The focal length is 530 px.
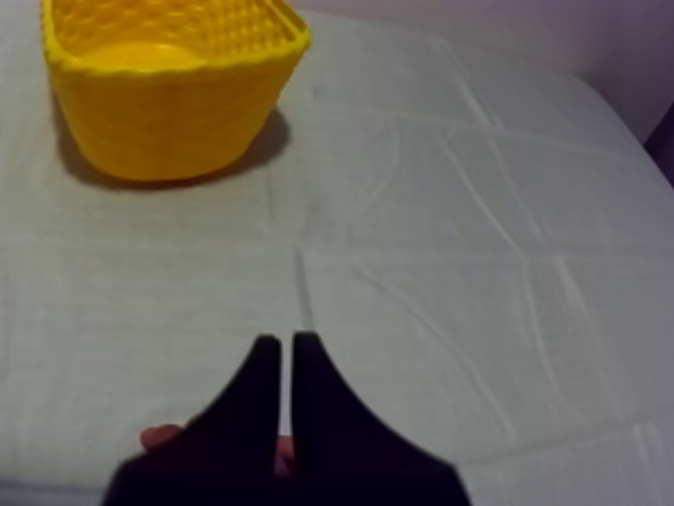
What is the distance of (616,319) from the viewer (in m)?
0.403

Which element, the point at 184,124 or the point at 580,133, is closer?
the point at 184,124

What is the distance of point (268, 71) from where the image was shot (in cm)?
30.6

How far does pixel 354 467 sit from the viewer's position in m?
0.072

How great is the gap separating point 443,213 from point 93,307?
0.889 feet

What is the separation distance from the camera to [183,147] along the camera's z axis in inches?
12.71

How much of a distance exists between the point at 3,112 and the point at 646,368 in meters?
0.569

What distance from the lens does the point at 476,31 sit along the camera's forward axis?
0.649 metres

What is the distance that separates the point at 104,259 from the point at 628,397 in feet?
1.279

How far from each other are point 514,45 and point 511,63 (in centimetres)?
3.8

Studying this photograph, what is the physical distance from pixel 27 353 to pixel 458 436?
250 millimetres

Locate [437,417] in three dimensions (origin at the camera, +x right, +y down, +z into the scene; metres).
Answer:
(0.061, 0.098, 0.297)

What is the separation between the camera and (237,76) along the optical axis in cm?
29.1

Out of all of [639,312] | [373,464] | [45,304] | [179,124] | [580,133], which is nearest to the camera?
[373,464]

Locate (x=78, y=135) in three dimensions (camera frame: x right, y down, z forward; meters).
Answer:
(-0.168, -0.078, 0.307)

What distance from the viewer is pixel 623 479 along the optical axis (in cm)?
30.3

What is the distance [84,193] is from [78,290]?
0.079 m

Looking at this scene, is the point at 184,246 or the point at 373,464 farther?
the point at 184,246

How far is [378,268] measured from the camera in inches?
14.05

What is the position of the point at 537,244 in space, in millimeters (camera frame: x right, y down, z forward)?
(173, -8, 428)

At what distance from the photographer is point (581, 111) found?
0.645m

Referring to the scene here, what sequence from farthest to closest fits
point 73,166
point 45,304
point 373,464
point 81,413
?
point 73,166
point 45,304
point 81,413
point 373,464

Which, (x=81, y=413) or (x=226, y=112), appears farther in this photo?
(x=226, y=112)
